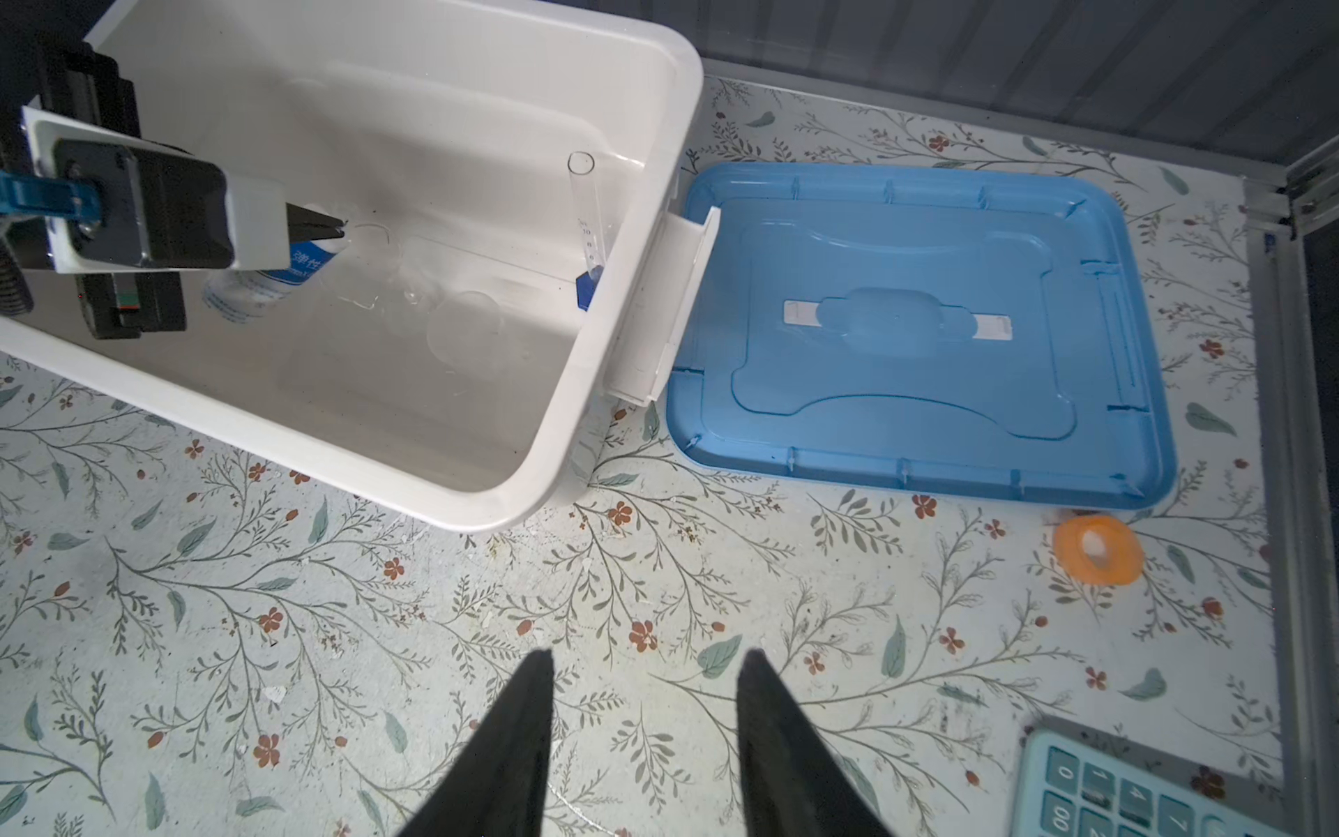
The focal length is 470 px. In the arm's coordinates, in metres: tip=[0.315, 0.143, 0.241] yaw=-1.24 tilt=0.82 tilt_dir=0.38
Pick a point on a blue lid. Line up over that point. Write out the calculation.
Blue lid: pixel (921, 326)
Spot straight below the gripper: (661, 618)
Gap right in the picture: about 0.200 m
Gap up in the picture: about 0.189 m
Picture right, in the arm's axes = (cos(yaw), sin(yaw)) = (cos(-1.24), sin(-1.24)) = (0.325, -0.946)
Picture up, in the arm's axes = (-sin(yaw), cos(yaw)) = (0.946, 0.325)
Move = gap right * picture right + gap up * picture up = 0.200 * (0.325, -0.946) + 0.189 * (0.946, 0.325) = (0.244, -0.128) m
New position = tip + move = (0.315, 0.143) + (0.244, -0.128) = (0.559, 0.015) m
Length of the move = sqrt(0.244^2 + (-0.128)^2) = 0.276 m
Lined up before moving (within 0.02 m)? 0.276 >= 0.02, so no
